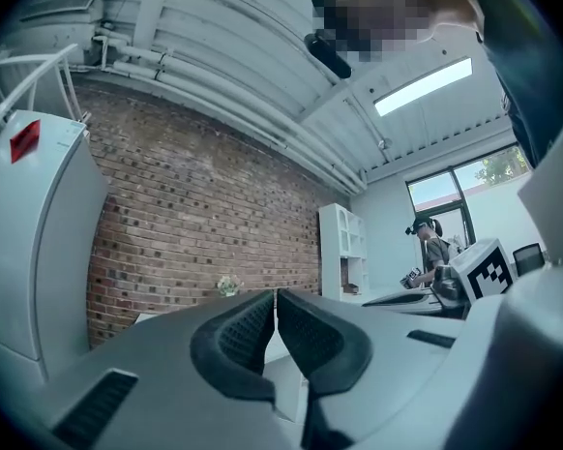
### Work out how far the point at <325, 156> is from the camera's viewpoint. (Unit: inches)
79.6

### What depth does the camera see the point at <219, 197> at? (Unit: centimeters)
119.4

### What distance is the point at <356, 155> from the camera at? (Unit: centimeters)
247.1

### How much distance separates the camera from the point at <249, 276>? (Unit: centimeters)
124.2

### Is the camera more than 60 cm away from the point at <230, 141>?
yes

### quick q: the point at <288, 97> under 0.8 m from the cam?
no

